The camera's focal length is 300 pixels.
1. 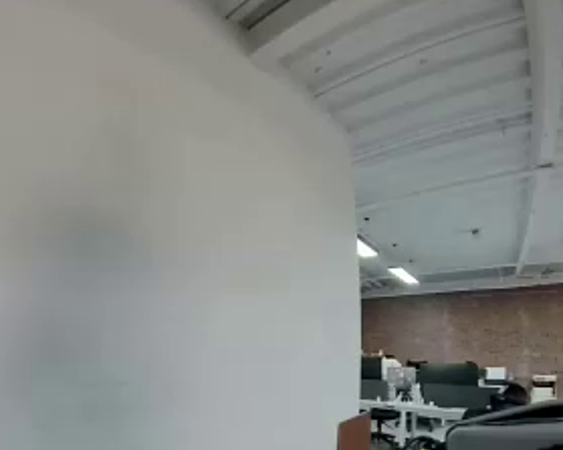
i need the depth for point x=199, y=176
986 millimeters
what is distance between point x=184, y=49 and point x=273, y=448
1535 millimeters
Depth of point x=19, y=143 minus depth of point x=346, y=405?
-860 millimeters
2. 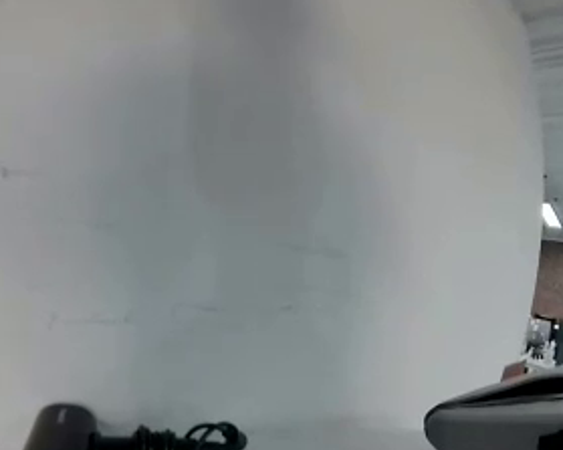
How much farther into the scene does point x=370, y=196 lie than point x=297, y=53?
70 millimeters
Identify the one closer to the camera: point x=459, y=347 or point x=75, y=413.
Point x=75, y=413
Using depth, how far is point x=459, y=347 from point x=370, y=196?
545 millimeters
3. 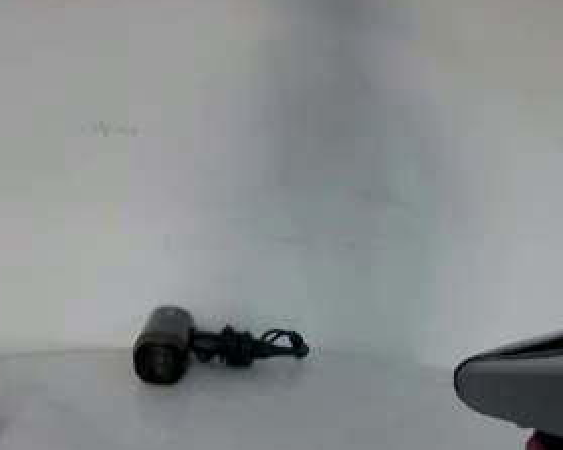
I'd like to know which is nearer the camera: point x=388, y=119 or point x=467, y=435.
Point x=467, y=435
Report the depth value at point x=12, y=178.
338 millimeters
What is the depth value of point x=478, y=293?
642 millimeters
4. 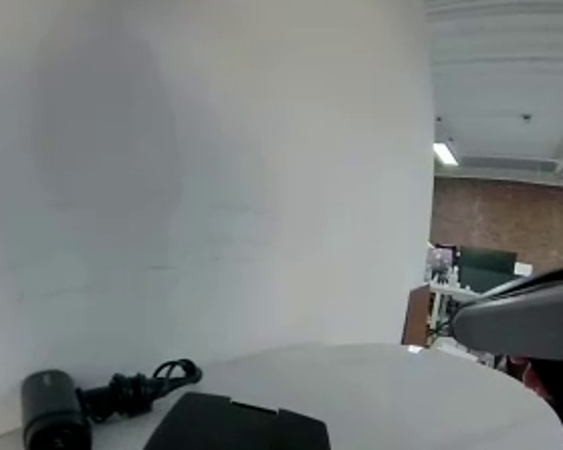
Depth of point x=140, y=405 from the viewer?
287 millimeters
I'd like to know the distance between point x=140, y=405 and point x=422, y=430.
365 millimeters
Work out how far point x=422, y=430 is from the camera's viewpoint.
321 millimeters
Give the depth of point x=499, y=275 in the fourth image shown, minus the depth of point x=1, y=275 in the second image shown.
2745 millimeters
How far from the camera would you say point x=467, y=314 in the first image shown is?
5186 millimeters
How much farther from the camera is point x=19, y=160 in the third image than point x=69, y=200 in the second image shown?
74 millimeters
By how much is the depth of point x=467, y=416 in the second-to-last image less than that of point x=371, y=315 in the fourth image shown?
727 millimeters
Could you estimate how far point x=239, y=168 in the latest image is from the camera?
537 millimeters
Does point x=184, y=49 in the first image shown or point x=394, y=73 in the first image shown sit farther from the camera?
Point x=394, y=73 in the first image shown
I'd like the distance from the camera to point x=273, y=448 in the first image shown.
909 millimeters
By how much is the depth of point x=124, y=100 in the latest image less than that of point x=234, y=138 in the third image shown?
73 millimeters
